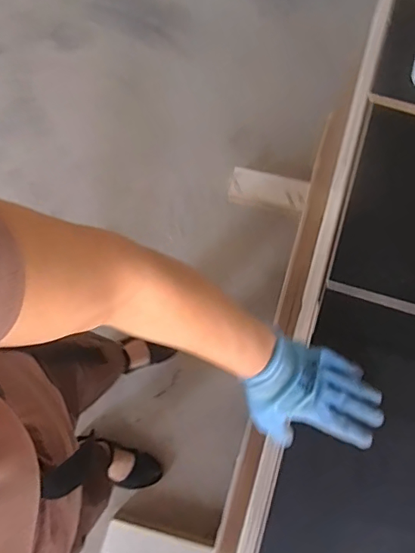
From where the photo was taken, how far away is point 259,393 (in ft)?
1.725

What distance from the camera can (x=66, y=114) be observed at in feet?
5.528

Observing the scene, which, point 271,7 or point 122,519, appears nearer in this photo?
point 122,519

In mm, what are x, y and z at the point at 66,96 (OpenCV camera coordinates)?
(-467, -604, 1658)

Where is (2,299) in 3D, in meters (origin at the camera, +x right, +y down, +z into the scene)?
(-0.098, 0.011, 0.245)

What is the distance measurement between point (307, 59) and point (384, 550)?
60.72 inches

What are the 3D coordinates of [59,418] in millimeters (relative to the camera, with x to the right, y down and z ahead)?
(-149, 144, 514)

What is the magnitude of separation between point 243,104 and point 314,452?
1.315m

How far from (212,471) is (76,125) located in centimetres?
119.5

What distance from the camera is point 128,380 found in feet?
4.558

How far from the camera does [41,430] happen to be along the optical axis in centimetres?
46.2

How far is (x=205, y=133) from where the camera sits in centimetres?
167.9

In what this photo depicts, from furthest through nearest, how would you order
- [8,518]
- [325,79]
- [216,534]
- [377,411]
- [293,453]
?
[325,79]
[216,534]
[293,453]
[377,411]
[8,518]

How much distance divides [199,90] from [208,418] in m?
1.109

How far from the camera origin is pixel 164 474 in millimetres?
1348

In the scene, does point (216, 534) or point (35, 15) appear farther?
point (35, 15)

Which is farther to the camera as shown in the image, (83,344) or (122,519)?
(122,519)

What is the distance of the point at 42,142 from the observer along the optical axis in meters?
1.712

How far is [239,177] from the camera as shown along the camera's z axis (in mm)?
1465

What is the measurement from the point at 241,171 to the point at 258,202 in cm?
10.4

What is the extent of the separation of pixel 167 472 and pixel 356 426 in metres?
0.905

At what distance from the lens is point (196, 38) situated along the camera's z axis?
1.754 m

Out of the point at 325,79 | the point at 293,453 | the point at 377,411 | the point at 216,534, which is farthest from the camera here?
the point at 325,79
